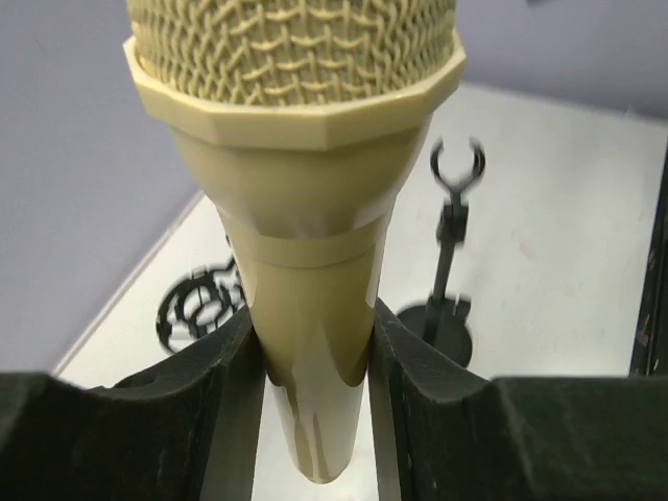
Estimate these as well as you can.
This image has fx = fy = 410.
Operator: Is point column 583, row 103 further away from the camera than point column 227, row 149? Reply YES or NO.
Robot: YES
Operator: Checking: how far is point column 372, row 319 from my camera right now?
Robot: Roughly 11 centimeters from the viewpoint.
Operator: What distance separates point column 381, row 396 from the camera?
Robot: Roughly 10 centimeters.
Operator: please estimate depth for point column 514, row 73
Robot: Somewhere near 80 centimeters.
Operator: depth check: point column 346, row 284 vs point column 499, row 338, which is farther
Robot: Looks like point column 499, row 338.
